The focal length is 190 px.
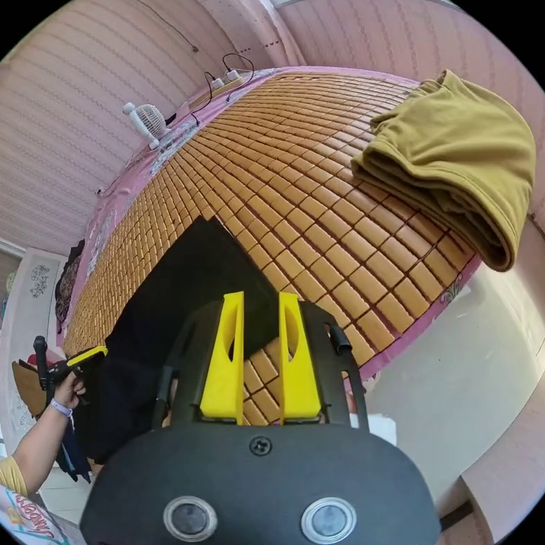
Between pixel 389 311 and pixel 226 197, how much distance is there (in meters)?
0.377

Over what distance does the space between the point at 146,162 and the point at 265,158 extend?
999mm

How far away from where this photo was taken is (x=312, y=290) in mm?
252

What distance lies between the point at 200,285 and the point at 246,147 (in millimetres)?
380

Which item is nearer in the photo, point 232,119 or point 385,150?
point 385,150

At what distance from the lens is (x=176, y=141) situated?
0.808 meters

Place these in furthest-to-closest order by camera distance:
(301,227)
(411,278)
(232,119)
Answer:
(232,119), (301,227), (411,278)

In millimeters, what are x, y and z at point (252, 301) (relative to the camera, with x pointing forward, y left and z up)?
(284, 29, -42)

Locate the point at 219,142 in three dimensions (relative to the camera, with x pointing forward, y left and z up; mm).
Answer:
(550, 166, 432)

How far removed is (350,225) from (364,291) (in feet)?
0.319

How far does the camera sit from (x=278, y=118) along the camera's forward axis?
46.1 centimetres

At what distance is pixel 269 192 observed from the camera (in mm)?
353

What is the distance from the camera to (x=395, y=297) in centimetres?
20.5

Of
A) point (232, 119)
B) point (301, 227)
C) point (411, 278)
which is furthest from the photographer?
point (232, 119)

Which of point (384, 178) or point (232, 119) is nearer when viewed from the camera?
point (384, 178)

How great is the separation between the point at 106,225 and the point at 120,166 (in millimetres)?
1018

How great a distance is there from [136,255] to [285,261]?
1.728 ft

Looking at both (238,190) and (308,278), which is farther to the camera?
(238,190)

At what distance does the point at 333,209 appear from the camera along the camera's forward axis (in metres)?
0.282

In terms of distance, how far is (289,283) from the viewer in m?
0.271

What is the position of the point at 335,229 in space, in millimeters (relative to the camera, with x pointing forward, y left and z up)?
(270, -91, 63)

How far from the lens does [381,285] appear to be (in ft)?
0.713

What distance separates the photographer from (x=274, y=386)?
0.228 meters
